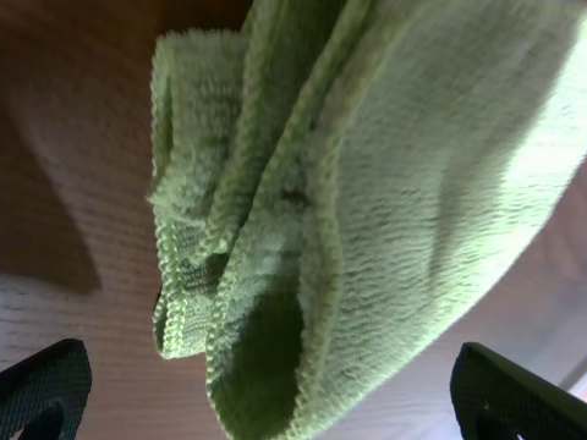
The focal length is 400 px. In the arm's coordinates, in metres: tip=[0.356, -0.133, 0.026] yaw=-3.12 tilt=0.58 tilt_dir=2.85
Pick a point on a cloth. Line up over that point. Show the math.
Cloth: at (417, 130)
Where the gripper would land: (263, 361)
Offset right in the image ≈ 0.031 m
Offset up in the image ≈ 0.053 m
Image right, in the arm's axes = (cos(yaw), sin(yaw)) = (cos(-3.12), sin(-3.12)) = (-1.000, -0.022)
Image up, in the arm's axes = (-sin(yaw), cos(yaw)) = (0.022, -1.000)
Move = offset right * image right + offset up * image up = 0.031 * (-1.000, -0.022) + 0.053 * (0.022, -1.000) = (-0.030, -0.054) m
Target = tip + move = (0.356, -0.133) + (-0.030, -0.054) = (0.326, -0.187) m
Length of the move = sqrt((-0.030)^2 + (-0.054)^2) = 0.062 m
Lined up to begin with (within 0.02 m)? 0.062 >= 0.02, so no
